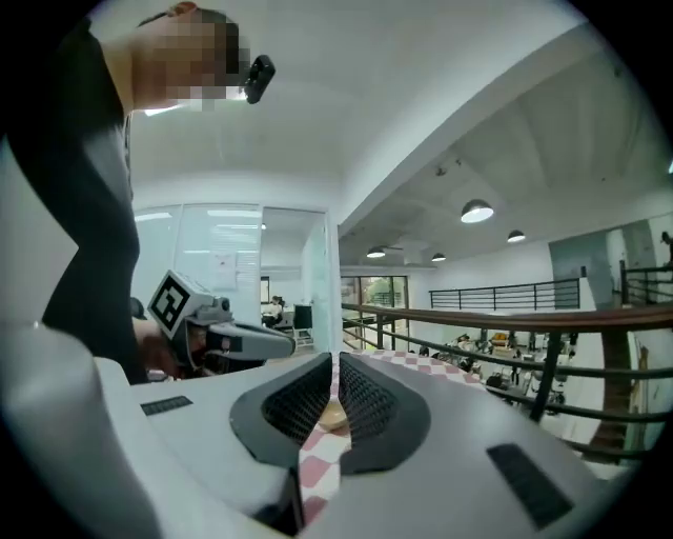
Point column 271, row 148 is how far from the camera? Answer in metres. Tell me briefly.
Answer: Point column 271, row 148 sits 1.89 metres from the camera.
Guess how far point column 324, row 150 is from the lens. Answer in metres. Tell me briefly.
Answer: The scene depth at point column 324, row 150 is 2.17 metres.
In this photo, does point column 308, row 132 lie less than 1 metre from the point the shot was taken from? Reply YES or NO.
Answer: NO
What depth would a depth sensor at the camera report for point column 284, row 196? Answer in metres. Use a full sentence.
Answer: Point column 284, row 196 appears at a camera distance of 1.94 metres.
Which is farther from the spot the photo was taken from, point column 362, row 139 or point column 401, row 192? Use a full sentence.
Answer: When point column 362, row 139 and point column 401, row 192 are compared by camera distance, the farther is point column 401, row 192.
